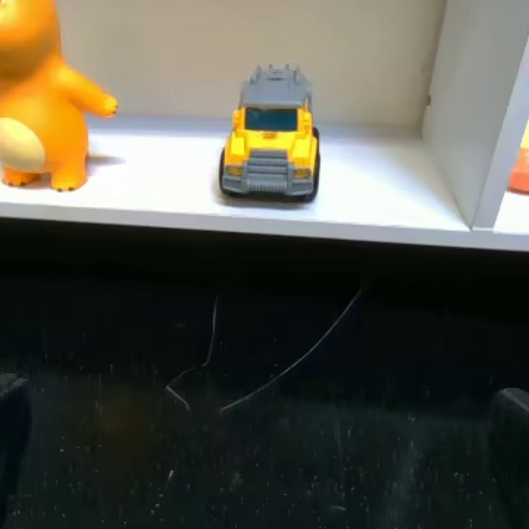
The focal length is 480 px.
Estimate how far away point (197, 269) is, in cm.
40.8
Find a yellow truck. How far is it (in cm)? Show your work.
Pixel: (271, 147)
Endpoints: (232, 129), (317, 135)
Size in the image = sqrt((317 - 232)**2 + (135 - 129)**2) = 85 px
True size ~ 5.3 cm
Depth = focal length * true size / size in the image = 480 * 5.3 / 85 = 29.9 cm
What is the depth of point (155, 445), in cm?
26.5
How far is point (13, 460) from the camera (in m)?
0.094
